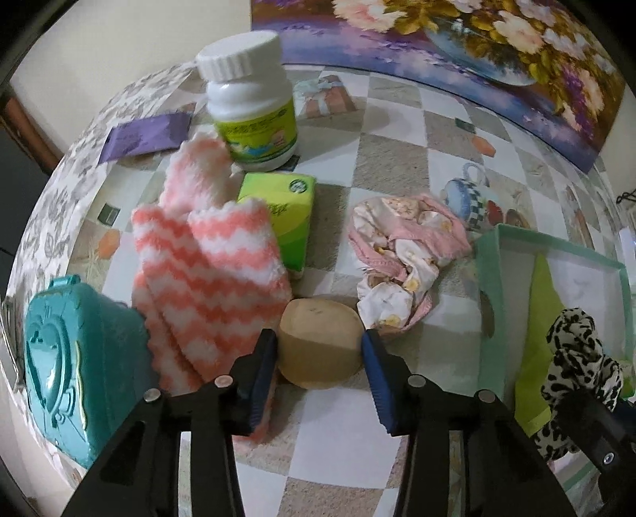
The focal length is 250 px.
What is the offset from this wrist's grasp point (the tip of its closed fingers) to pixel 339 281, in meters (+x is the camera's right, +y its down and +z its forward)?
(0.014, -0.030, 0.018)

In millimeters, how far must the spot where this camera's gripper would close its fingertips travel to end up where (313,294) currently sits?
27

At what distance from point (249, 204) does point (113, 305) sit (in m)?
0.08

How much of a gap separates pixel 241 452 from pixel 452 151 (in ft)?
0.96

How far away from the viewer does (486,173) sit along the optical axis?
17.5 centimetres

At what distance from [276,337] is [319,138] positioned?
166 mm

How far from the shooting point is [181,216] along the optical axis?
13.3cm

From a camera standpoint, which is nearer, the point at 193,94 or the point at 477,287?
the point at 477,287

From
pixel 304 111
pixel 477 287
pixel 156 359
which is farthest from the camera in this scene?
pixel 304 111

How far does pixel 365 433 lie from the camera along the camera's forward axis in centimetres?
11.9

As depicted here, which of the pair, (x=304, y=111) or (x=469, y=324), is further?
(x=304, y=111)

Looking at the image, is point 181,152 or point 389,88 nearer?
point 181,152

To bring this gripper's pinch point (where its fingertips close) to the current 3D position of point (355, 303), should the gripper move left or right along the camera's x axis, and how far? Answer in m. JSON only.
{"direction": "right", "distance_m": 0.023}

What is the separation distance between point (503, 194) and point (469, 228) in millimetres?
69

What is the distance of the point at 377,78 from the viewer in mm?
227

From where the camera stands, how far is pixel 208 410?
0.06m

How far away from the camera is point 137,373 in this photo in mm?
78

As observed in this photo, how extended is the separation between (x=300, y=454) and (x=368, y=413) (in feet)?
0.16

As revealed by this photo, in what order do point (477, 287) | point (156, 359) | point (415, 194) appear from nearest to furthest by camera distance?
point (156, 359) < point (477, 287) < point (415, 194)

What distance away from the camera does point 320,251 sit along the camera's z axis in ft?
0.51

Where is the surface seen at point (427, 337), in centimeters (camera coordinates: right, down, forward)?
(6.8, 3.9, 13.6)

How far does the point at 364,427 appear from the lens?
0.12m

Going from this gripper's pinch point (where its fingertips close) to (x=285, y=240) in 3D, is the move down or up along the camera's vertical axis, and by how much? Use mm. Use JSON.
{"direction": "up", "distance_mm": 53}

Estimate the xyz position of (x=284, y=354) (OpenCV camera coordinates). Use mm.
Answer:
(-16, 39, 114)

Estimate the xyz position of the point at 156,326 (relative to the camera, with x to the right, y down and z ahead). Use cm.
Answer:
(-7.9, 2.6, 9.9)

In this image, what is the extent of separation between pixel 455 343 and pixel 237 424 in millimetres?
133

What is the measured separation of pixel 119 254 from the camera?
0.16 meters
